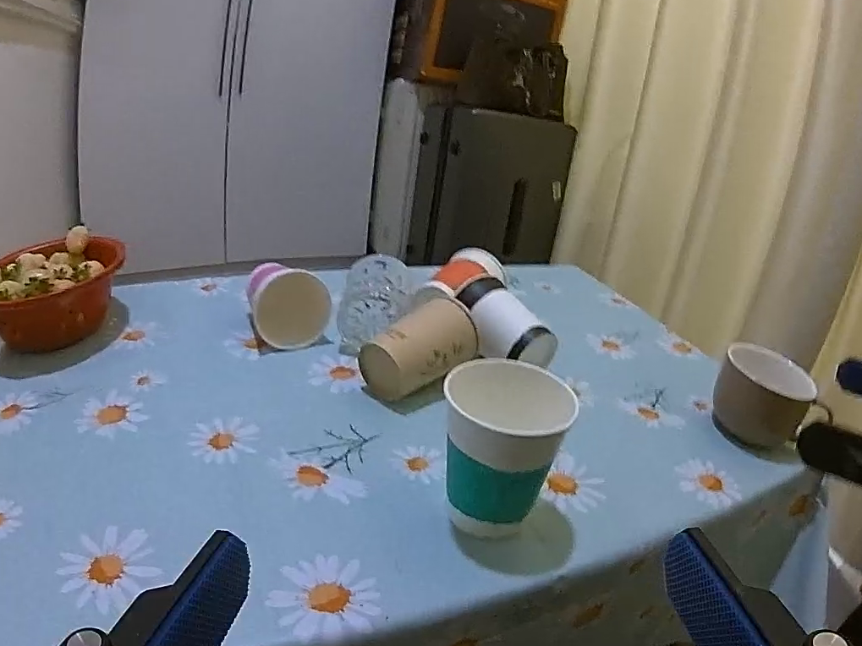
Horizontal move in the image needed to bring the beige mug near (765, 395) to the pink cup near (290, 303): left.
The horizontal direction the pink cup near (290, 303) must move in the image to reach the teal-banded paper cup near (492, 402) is right.
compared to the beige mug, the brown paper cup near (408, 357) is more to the left in this shot.
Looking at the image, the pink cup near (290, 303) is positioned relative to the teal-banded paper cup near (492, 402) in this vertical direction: up.
